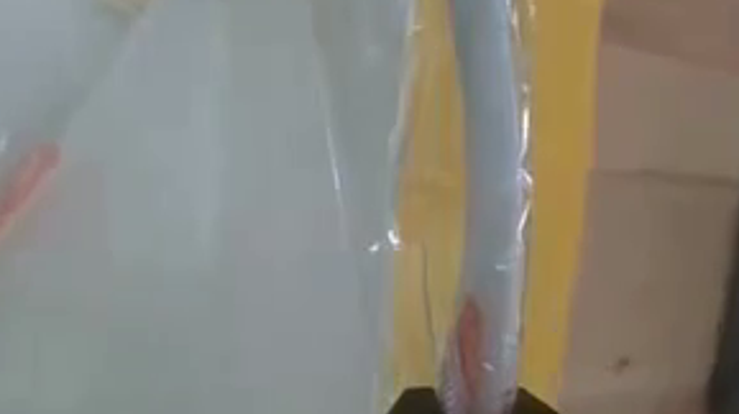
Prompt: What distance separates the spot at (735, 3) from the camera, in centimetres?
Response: 32.7 centimetres

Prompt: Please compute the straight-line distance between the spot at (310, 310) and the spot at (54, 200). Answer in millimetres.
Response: 80 millimetres

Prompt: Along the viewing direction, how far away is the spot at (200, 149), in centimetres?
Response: 22.5 centimetres

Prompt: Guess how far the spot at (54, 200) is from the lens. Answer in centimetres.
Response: 20.8 centimetres

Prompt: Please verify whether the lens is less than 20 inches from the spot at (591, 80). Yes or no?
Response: yes

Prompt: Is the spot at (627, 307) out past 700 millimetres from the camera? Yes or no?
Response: no

